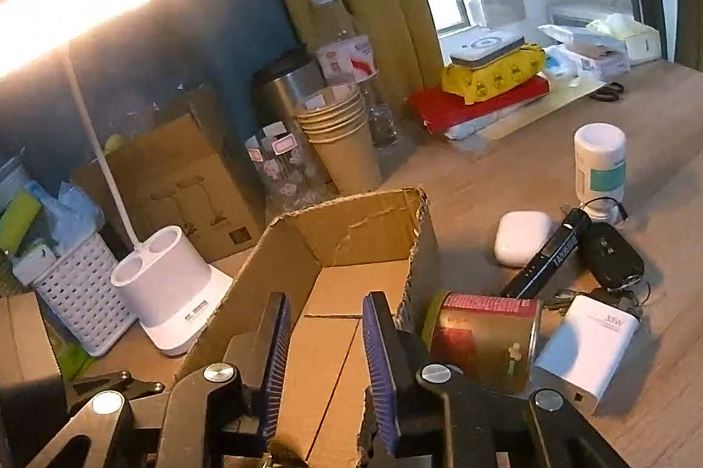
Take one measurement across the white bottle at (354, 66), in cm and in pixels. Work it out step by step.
Actual size ~ 6.2 cm
Opposite edges: (325, 78), (373, 59)
Apparent size = sqrt((373 - 325)**2 + (78 - 59)**2) = 52 px
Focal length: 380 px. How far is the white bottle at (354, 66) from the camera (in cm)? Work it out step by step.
Distance from the camera = focal length * actual size / apparent size = 380 * 6.2 / 52 = 45.3 cm
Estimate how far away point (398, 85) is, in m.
0.503
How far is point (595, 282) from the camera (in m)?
0.210
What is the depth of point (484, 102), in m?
0.420
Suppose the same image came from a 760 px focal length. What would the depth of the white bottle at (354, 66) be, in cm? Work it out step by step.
Distance from the camera = focal length * actual size / apparent size = 760 * 6.2 / 52 = 90.6 cm
